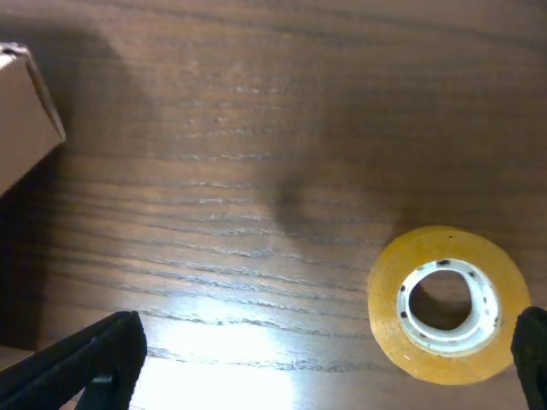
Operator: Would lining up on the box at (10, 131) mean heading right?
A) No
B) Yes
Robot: A)
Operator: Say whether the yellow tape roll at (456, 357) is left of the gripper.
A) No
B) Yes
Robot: A)
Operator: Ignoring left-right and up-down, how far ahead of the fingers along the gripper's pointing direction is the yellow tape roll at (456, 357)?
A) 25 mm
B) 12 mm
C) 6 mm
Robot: A)
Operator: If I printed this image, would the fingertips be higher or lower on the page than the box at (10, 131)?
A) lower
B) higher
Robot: A)
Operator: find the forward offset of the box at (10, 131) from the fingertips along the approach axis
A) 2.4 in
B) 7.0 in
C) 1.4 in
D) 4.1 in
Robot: A)
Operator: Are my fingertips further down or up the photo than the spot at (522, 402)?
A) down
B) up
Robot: B)
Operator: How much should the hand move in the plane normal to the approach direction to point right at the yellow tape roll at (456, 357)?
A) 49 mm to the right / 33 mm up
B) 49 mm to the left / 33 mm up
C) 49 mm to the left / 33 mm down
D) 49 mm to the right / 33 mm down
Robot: D)
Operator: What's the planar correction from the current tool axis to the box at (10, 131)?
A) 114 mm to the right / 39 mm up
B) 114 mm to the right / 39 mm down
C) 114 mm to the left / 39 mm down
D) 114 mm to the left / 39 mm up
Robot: D)
